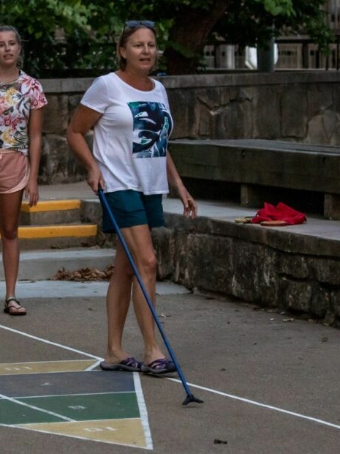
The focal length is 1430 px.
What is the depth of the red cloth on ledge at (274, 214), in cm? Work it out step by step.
Edges: (250, 220), (306, 220)
True size ≈ 38.3 cm
Size in pixels = 306 − 250 = 56 px
Depth = focal length × true size ÷ size in pixels = 1430 × 38.3 ÷ 56 = 978.0 cm
